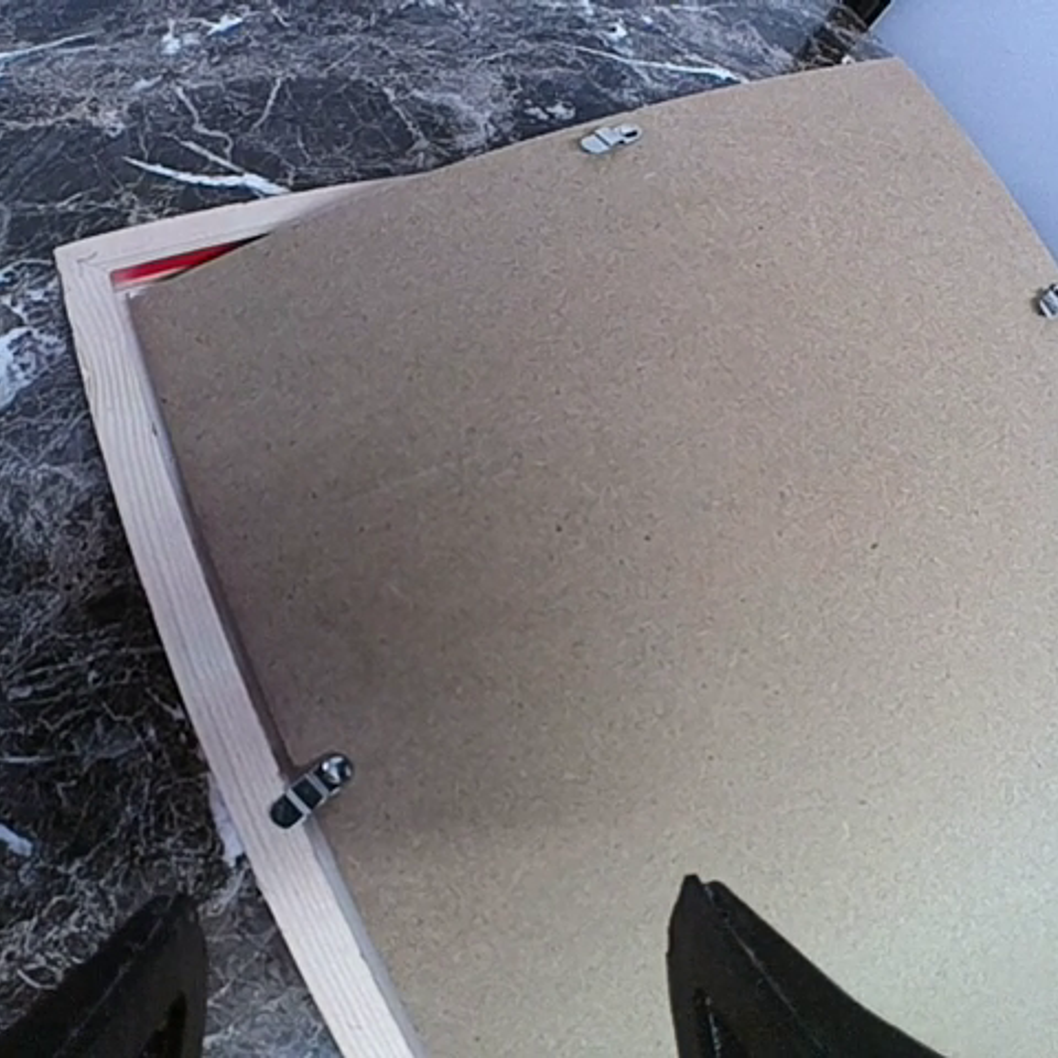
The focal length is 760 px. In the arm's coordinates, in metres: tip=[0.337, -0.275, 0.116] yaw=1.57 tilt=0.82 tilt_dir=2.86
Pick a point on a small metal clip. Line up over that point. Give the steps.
Small metal clip: pixel (325, 776)
Spot straight below the gripper: (337, 876)
Error right in the image ≈ -0.003 m
Error up in the image ≈ 0.025 m
Image right, in the arm's axes = (cos(yaw), sin(yaw)) = (cos(1.57), sin(1.57)) = (0.001, 1.000)
Image up, in the arm's axes = (-sin(yaw), cos(yaw)) = (-1.000, 0.001)
Move = error right * image right + error up * image up = -0.003 * (0.001, 1.000) + 0.025 * (-1.000, 0.001) = (-0.025, -0.003) m
Target = tip + move = (0.337, -0.275) + (-0.025, -0.003) = (0.312, -0.278) m
Distance to move = sqrt((-0.025)^2 + (-0.003)^2) = 0.025 m
Lined up to begin with (within 0.02 m)? 0.025 >= 0.02, so no
